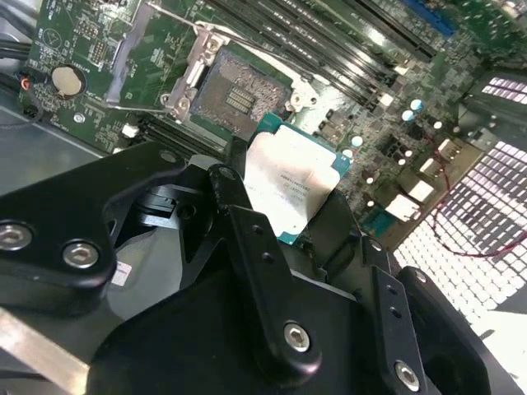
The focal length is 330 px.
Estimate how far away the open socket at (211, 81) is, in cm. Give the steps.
Physical size ≈ 13.0 cm
Edges: (116, 50), (301, 110)
Size in pixels = √((301 − 116)² + (110 − 50)²) = 194 px
Depth = focal length × physical size ÷ size in pixels = 330 × 13.0 ÷ 194 = 22.1 cm
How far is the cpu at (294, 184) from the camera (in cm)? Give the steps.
Physical size ≈ 4.2 cm
Edges: (247, 150), (321, 204)
Size in pixels = √((321 − 247)² + (204 − 150)²) = 92 px
Depth = focal length × physical size ÷ size in pixels = 330 × 4.2 ÷ 92 = 15.1 cm
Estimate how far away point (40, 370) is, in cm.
5.5
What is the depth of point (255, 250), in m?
0.079
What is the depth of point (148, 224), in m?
0.100
